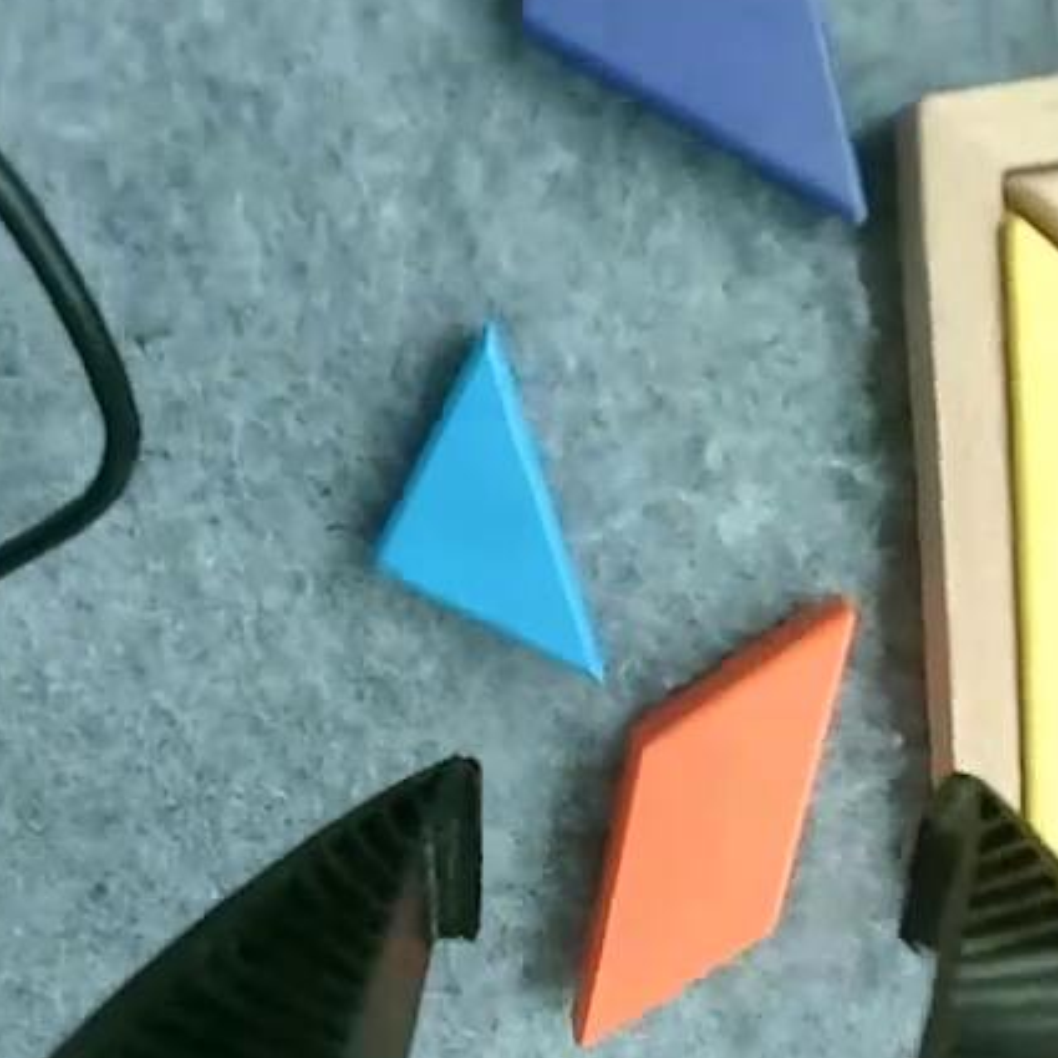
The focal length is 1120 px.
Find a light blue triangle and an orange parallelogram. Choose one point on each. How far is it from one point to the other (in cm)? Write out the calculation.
Light blue triangle: at (486, 516), depth ~ 14.1 cm
Orange parallelogram: at (710, 817), depth ~ 15.5 cm
Offset across the image ~ 5.1 cm
Depth offset = 15.5 - 14.1 = 1.4 cm
Straight-line distance = sqrt(offset across the image**2 + depth offset**2) = sqrt(5.1**2 + 1.4**2) = 5.3 cm
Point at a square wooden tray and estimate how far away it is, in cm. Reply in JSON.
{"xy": [952, 431], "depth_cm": 14.1}
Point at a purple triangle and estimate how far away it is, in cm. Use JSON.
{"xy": [710, 58], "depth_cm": 12.8}
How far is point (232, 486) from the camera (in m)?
0.148
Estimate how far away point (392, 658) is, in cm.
15.6
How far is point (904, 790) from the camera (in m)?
0.165
